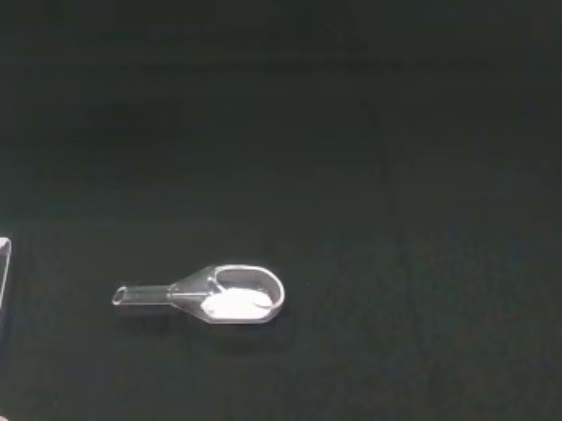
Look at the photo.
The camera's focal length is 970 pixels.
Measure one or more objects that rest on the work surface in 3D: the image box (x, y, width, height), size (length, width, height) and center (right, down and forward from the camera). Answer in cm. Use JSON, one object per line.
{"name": "clear glass scoop", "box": [113, 265, 172, 59], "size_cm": [10.4, 2.8, 1.8], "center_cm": [-5.2, 5.3, 61.2]}

